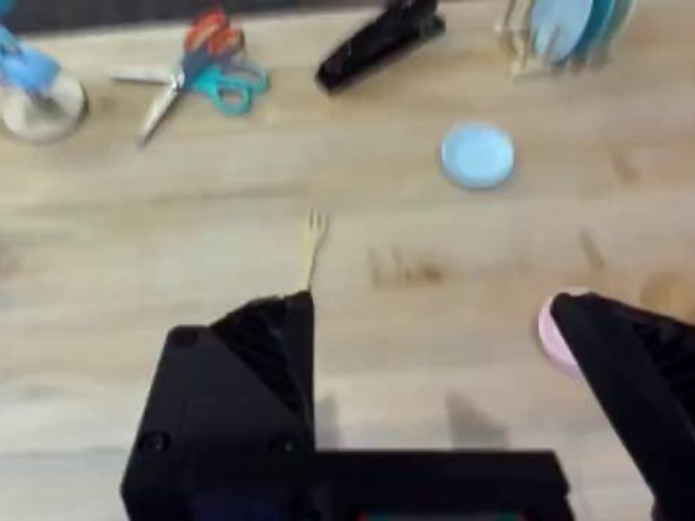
Across, is the light blue dish at (478, 151) bigger than 5 centimeters?
1. No
2. Yes
2
I want to know how far the light blue dish at (478, 151) is from the pale wooden fork at (316, 222).
1. 39.3 centimeters
2. 20.3 centimeters
2
how far away is the light blue dish at (478, 151) from the camera in this shot
1. 107.4 centimeters
2. 60.0 centimeters
3. 192.4 centimeters
4. 33.5 centimeters
2
